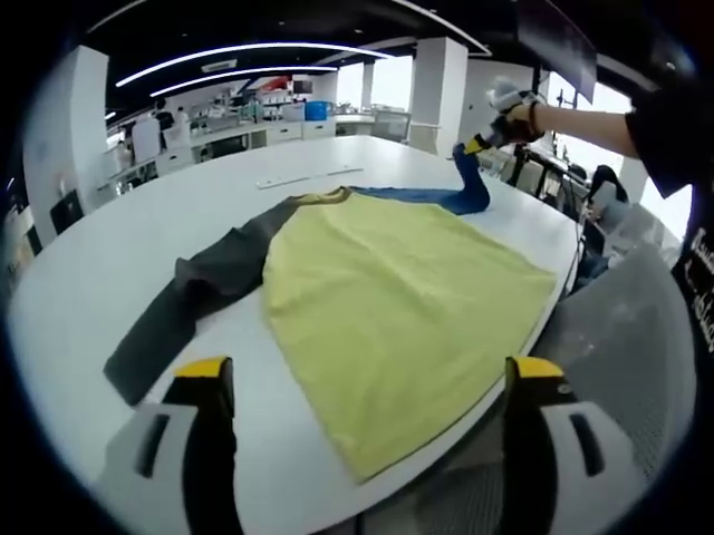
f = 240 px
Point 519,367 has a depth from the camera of 8.5 centimetres.
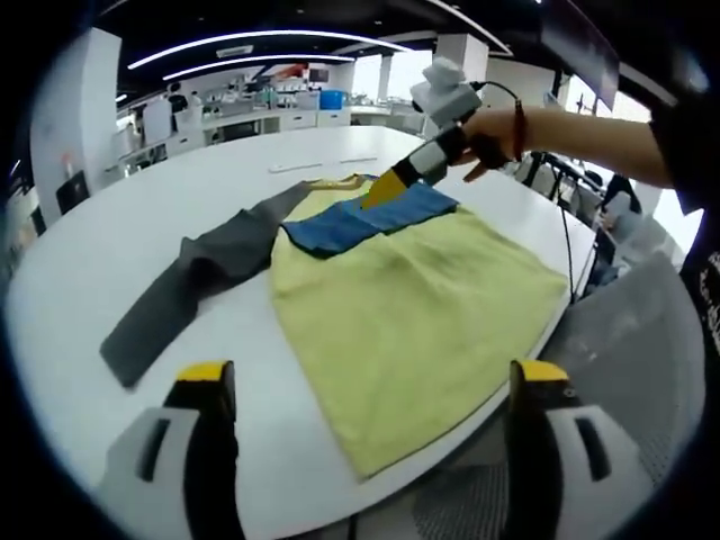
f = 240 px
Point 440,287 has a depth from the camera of 25.1 centimetres.
